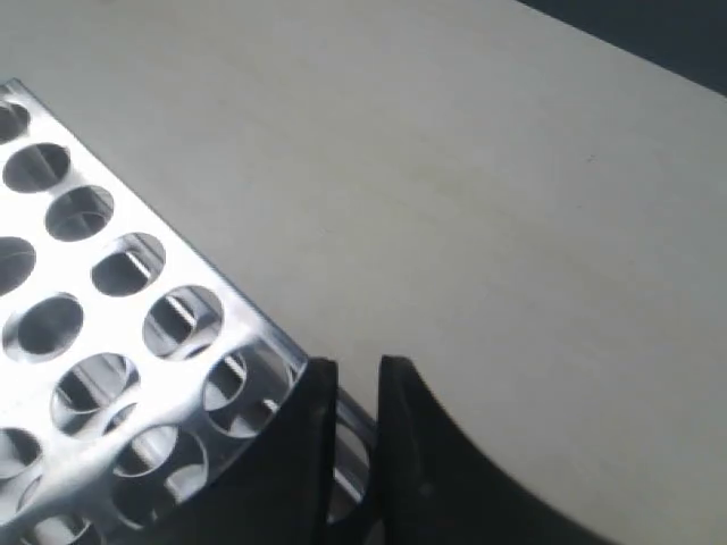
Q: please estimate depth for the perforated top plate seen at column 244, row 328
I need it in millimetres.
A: 145 mm, roughly.
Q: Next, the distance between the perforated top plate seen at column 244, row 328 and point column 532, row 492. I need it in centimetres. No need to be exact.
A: It's about 13 cm.
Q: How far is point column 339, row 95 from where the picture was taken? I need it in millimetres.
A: Its depth is about 336 mm.
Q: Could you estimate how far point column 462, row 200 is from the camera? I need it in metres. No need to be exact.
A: About 0.29 m.
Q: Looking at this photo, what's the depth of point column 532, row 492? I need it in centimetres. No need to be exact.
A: Close to 21 cm.
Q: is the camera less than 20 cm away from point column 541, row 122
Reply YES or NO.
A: NO
